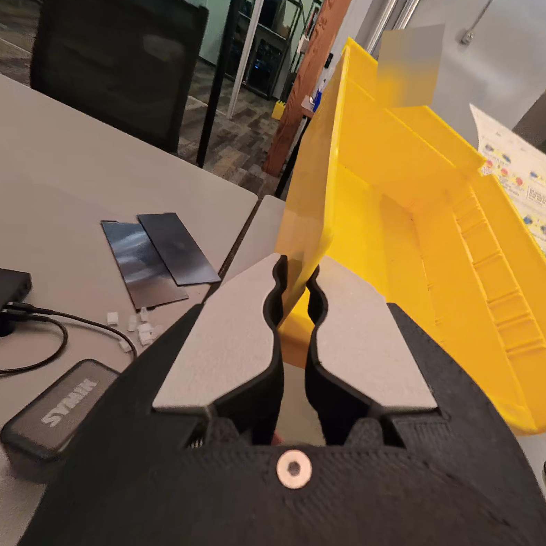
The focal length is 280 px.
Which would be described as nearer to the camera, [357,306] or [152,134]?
[357,306]

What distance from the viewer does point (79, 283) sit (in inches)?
14.98

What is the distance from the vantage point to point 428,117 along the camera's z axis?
0.936 feet

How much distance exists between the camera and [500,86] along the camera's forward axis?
11.954 feet

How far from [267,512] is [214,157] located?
293.8cm

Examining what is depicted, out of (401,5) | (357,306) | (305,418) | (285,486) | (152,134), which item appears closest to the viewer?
(285,486)

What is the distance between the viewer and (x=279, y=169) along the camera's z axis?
113.08 inches

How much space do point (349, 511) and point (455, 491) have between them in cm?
1.8

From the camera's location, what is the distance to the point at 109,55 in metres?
0.924

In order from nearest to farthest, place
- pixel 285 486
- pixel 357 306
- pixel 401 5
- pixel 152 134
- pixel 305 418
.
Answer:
pixel 285 486, pixel 357 306, pixel 305 418, pixel 152 134, pixel 401 5

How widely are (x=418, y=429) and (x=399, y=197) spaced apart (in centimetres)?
34.7

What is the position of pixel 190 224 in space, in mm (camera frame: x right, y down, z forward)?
(-156, -94, 563)

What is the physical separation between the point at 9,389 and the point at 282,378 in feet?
1.043

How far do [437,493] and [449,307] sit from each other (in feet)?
0.840

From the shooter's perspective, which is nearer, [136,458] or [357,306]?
[136,458]

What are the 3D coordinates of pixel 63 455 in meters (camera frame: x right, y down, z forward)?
(-0.145, 0.128, 0.208)

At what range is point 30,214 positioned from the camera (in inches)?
17.20

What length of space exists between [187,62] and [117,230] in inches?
29.27

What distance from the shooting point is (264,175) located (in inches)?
112.20

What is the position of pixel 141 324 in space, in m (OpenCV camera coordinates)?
(-0.161, 0.065, 0.364)

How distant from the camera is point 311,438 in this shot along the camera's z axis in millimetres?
310

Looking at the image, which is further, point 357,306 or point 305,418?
point 305,418

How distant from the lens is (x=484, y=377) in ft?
0.671
